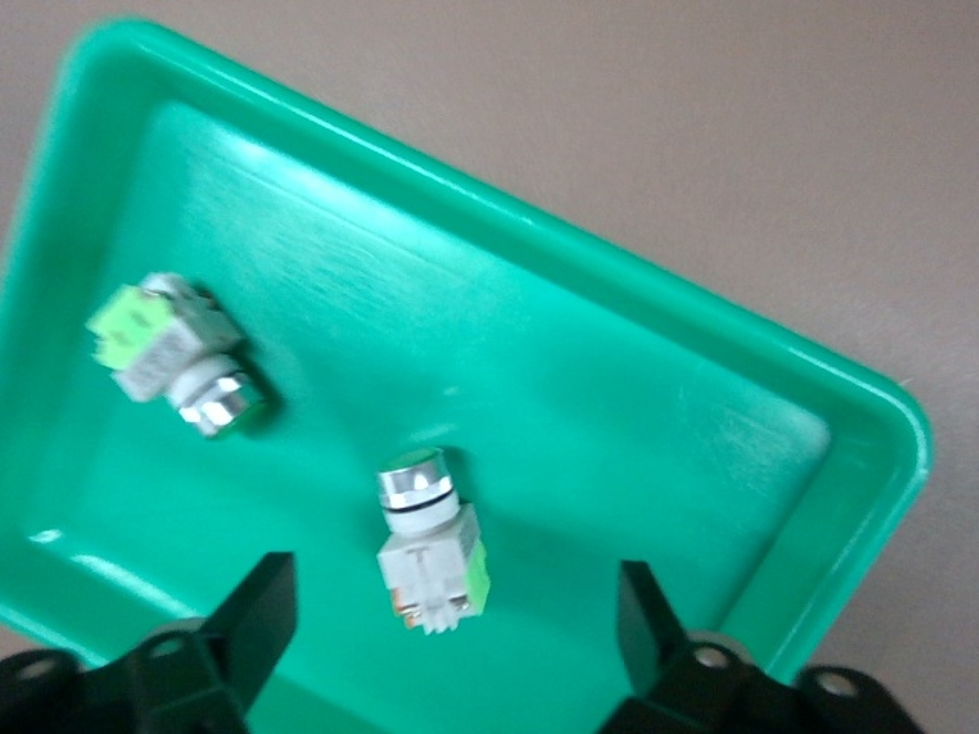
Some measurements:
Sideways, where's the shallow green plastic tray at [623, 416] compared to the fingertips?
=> right by 6.1 centimeters
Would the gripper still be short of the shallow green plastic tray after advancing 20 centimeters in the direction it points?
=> no
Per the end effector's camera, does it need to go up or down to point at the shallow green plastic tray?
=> up
